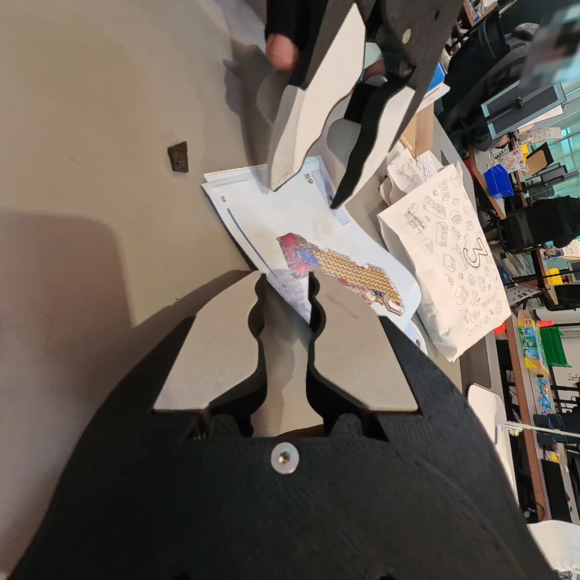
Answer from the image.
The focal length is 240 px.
* **camera range gap the surface at 60,141 over the surface at 43,509:** 0.02 m
* **sensor-to-surface at 51,491 distance:** 0.09 m
* **depth at the surface at 281,84:** 0.15 m
* **the surface at 396,412 depth (from camera):** 0.06 m
* **the surface at 575,395 z-depth:** 3.58 m
